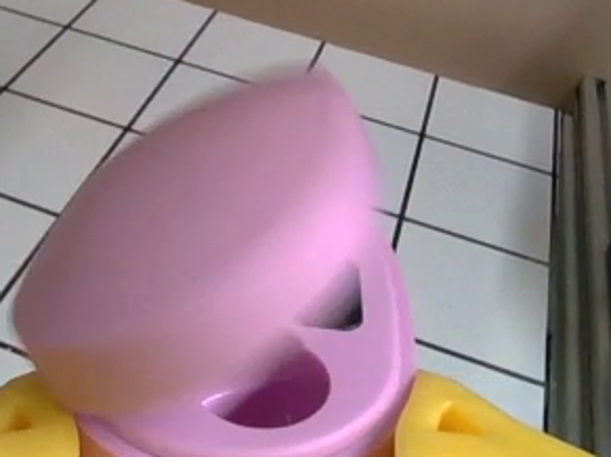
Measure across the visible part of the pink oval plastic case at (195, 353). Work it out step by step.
Physical size ≈ 3.7 cm
Opposite edges: (72, 408), (395, 267)
Size in pixels = √((395 - 72)² + (408 - 267)²) = 352 px
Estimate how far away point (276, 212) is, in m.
0.086
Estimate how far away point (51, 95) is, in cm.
61.5
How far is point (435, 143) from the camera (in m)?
0.625
